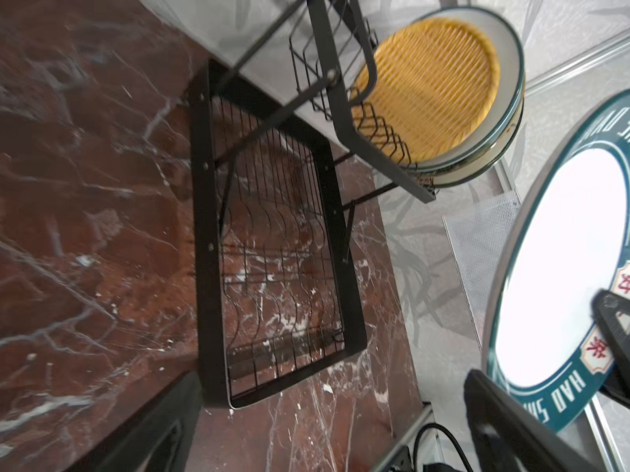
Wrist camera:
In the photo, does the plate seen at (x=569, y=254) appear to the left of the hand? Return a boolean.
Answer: false
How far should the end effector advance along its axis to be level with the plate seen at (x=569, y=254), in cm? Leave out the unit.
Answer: 9.1
